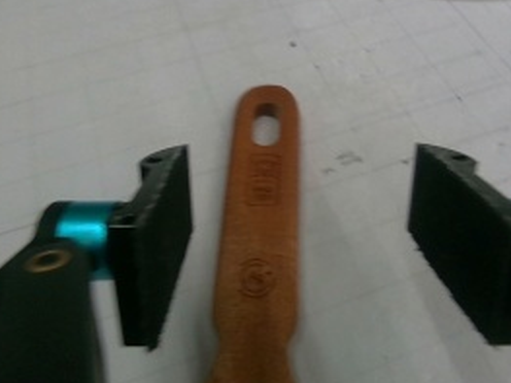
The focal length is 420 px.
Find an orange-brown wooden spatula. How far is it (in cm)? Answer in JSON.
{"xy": [263, 218], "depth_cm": 13.2}
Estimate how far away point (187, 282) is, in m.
0.13
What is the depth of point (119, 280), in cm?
6.7
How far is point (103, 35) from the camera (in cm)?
19.5
